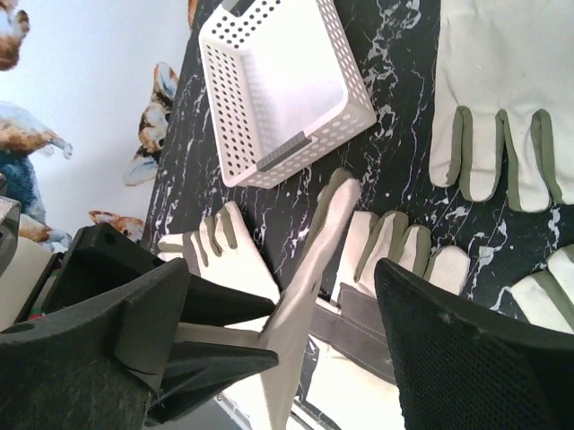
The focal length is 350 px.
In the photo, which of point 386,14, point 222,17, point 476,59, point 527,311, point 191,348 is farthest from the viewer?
point 222,17

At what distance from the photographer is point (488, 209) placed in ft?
1.098

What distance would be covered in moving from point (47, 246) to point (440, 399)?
835 mm

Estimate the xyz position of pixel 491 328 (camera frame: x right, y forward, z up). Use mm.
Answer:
(44, 75, -24)

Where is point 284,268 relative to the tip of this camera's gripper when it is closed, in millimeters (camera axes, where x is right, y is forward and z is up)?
(-2, 351, -51)

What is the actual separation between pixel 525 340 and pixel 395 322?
0.060 m

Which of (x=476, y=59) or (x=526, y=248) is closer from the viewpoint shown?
(x=526, y=248)

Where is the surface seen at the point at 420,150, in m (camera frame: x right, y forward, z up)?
(0.146, 0.386, 0.075)

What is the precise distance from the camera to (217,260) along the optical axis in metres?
0.562

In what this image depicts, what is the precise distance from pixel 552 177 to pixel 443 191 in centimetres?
9.5

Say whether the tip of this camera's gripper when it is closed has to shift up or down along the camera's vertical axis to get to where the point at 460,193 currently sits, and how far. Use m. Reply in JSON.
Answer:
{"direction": "up", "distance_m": 0.045}

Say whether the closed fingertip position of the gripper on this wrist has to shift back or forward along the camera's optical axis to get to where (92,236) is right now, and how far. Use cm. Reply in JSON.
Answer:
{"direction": "forward", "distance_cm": 4.2}

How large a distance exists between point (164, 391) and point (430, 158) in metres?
0.326

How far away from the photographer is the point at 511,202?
31.4 cm

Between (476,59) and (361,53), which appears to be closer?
(476,59)

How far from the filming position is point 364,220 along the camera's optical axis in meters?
0.407

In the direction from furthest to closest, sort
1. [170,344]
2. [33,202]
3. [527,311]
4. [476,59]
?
[33,202]
[476,59]
[527,311]
[170,344]

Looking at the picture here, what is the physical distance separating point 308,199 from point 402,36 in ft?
0.755

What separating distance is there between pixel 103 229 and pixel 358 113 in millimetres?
296

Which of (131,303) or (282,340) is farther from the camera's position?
(282,340)

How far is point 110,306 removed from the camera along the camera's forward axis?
0.292 feet

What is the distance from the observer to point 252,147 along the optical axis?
0.543 meters

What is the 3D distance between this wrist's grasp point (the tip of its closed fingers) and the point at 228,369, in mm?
91

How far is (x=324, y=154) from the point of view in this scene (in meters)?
0.470

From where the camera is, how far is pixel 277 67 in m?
0.549

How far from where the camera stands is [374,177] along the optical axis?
421 millimetres

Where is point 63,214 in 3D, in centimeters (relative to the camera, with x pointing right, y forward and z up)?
(-47.1, 73.1, 0.9)
